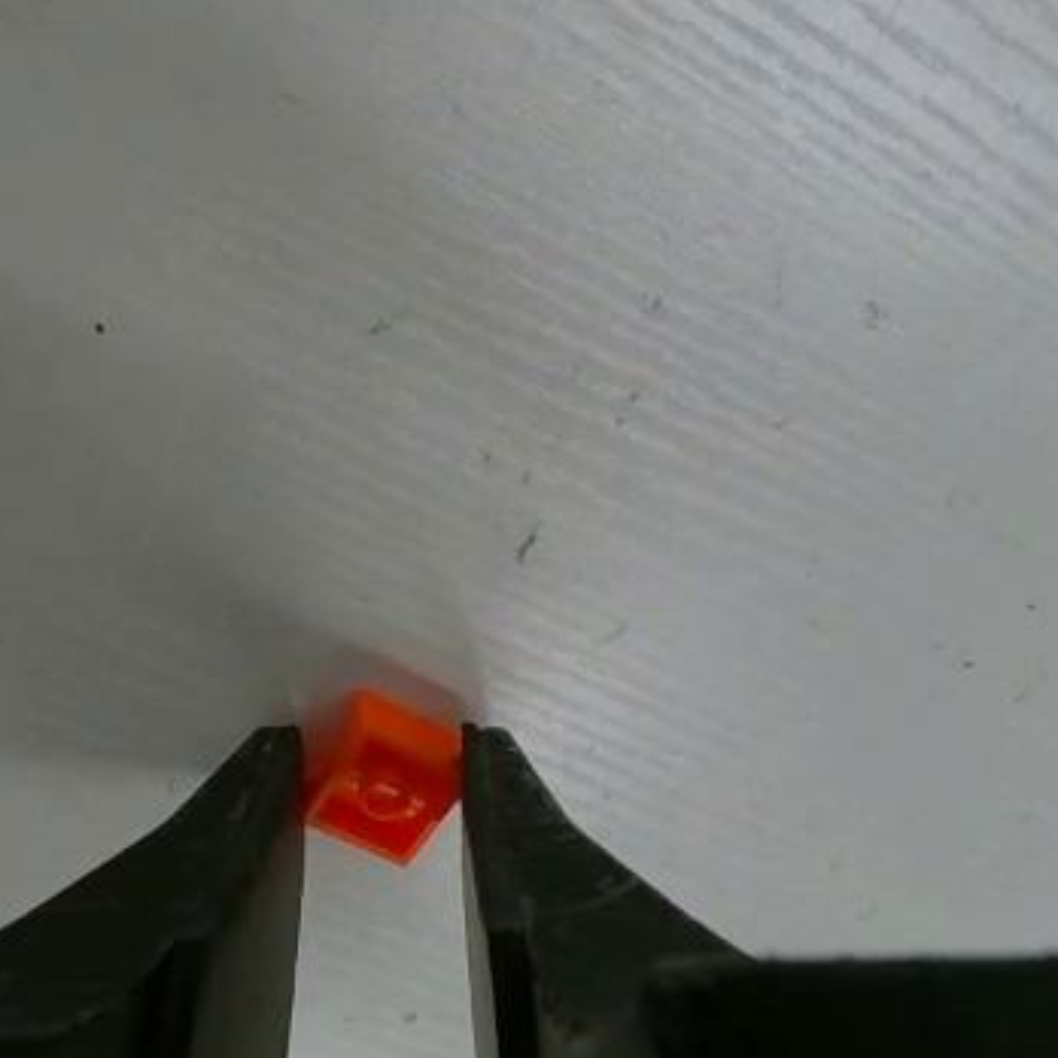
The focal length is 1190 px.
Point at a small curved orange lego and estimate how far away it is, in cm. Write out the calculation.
Location: (387, 779)
Edge pixels: (356, 843), (413, 712)
Size in the image = sqrt((413 - 356)^2 + (843 - 712)^2) = 143 px
Real size: about 1.8 cm
Depth = focal length * real size / size in the image = 1190 * 1.8 / 143 = 15.0 cm
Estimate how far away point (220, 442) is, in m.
0.130
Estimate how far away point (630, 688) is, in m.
0.152
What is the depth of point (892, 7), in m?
0.119
